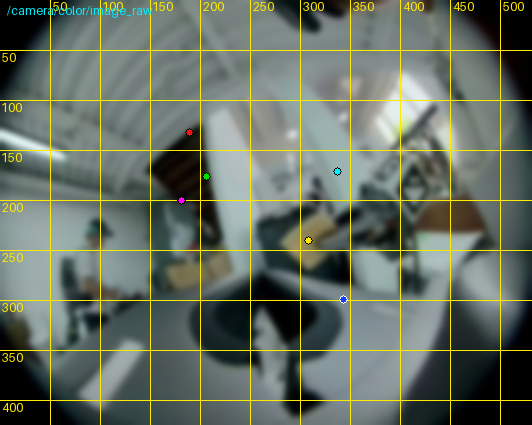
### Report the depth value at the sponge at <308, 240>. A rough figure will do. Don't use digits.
Eight inches

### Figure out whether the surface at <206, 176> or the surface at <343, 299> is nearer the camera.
The surface at <343, 299>

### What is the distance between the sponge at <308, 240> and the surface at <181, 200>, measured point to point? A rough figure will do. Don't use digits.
Seventy-seven inches

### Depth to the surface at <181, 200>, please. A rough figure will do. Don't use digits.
Sixty-five inches

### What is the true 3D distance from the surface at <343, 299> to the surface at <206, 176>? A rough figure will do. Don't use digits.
Ninety-two inches

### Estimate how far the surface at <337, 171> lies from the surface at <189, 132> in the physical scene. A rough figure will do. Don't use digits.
Eighty-one inches

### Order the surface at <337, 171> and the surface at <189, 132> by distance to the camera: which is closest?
The surface at <337, 171>

